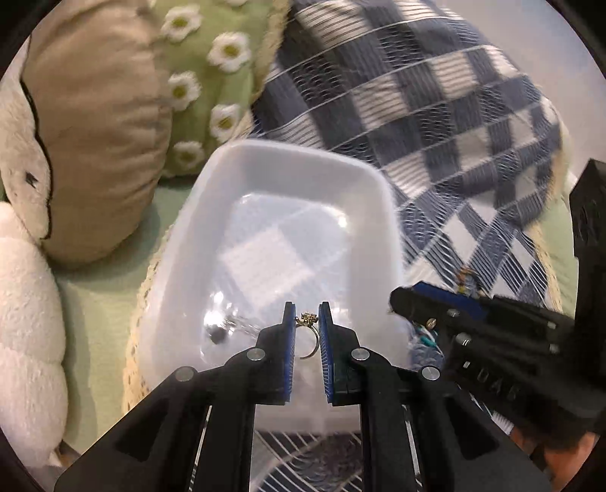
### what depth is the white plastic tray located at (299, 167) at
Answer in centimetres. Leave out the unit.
27.5

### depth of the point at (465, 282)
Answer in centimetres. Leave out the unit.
29.7

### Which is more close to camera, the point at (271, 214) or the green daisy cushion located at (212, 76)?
green daisy cushion located at (212, 76)

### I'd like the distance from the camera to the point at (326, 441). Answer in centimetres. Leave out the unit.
17.4

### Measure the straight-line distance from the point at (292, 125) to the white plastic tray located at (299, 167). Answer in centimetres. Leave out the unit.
9.2

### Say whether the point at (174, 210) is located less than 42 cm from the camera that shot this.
Yep.

